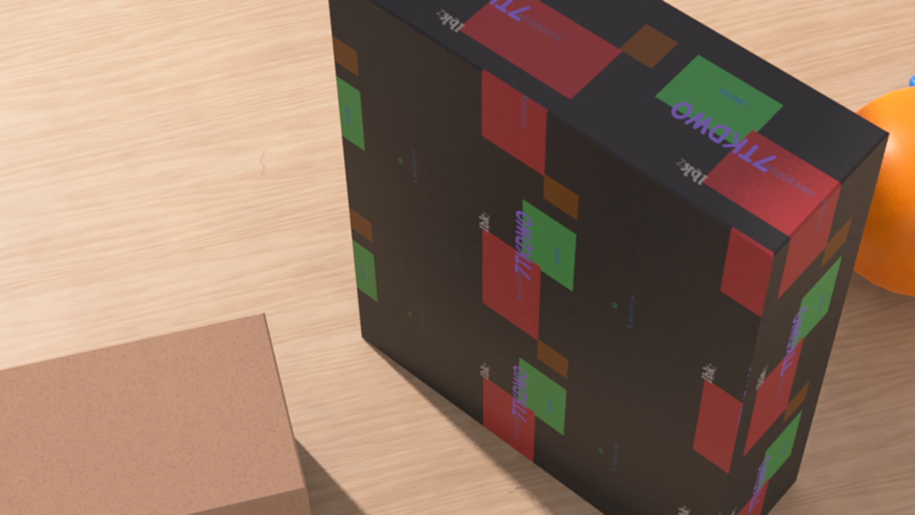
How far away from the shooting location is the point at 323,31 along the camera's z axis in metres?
0.842

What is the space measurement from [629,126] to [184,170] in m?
0.304

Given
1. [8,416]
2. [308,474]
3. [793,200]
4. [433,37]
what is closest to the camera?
[793,200]

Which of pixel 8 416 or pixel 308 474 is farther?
pixel 308 474

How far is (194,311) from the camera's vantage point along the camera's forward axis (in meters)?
0.753

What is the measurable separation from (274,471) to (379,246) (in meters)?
0.100

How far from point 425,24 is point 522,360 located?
0.146m

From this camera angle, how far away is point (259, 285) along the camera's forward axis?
0.760 m

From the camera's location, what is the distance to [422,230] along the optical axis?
2.123 ft

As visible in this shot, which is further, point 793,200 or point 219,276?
point 219,276

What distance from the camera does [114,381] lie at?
0.642 meters

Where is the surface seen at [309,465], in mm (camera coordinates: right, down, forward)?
(-56, 79, 711)

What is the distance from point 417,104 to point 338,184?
20.2cm

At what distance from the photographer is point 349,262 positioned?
76.6 centimetres

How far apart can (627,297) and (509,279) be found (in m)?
0.058

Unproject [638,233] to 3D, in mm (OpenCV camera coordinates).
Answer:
(53, -7, 553)

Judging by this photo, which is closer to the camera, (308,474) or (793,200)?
(793,200)

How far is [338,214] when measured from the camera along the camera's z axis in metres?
0.781

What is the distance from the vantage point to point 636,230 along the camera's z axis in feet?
1.813

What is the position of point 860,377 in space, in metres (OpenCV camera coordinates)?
(0.157, 0.047, 0.731)

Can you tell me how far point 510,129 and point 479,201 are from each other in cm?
4.8

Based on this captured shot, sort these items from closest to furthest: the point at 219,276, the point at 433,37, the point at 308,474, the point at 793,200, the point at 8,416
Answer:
the point at 793,200, the point at 433,37, the point at 8,416, the point at 308,474, the point at 219,276

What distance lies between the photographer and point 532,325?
637mm
